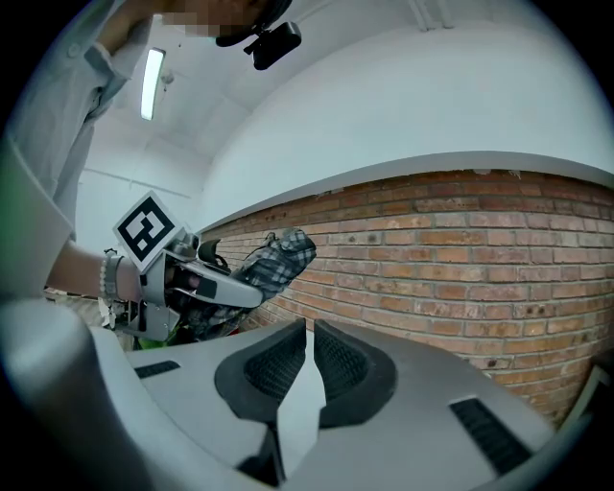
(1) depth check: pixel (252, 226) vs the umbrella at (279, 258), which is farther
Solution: pixel (252, 226)
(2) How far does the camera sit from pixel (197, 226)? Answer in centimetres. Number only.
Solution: 241.7
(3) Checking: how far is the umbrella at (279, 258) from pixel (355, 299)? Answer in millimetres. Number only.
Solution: 478
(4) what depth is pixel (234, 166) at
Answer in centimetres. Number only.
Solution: 146.3
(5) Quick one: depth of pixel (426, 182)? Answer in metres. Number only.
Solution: 0.446
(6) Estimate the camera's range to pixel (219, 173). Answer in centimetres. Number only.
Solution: 195.1
